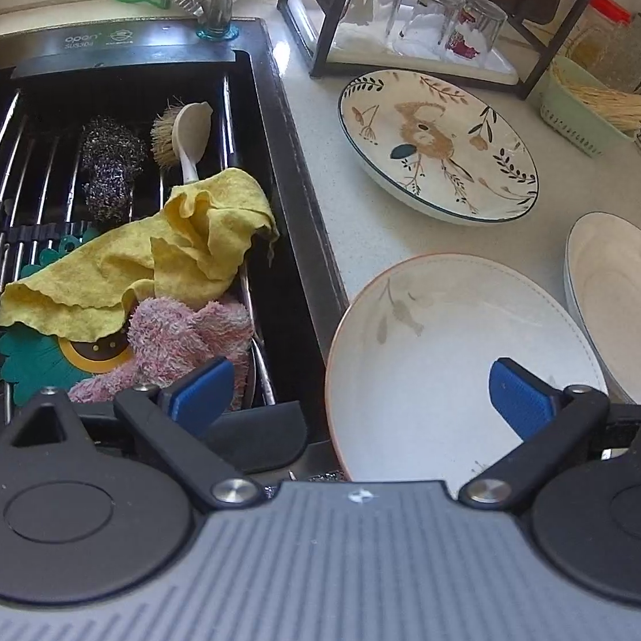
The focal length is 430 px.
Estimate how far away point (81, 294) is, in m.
0.273
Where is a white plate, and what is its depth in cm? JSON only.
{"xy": [416, 346], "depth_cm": 25.8}
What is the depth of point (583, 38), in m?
0.519
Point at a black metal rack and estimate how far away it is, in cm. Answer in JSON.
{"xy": [333, 3], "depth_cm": 31.3}
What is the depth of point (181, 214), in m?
0.280
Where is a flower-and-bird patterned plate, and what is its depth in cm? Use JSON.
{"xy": [442, 151], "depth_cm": 36.4}
